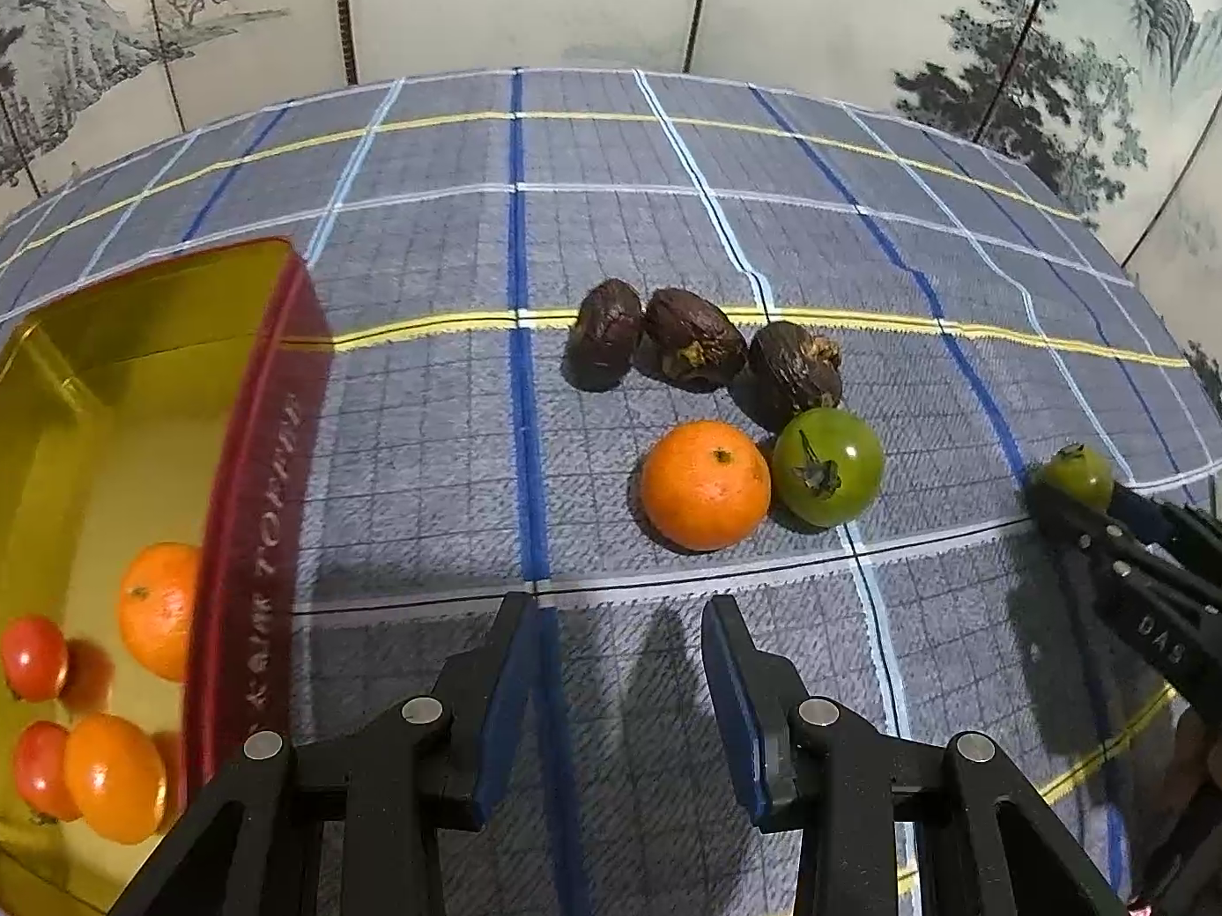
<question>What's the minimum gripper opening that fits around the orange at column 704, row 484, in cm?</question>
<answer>3.7</answer>
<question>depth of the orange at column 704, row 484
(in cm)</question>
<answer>14.4</answer>
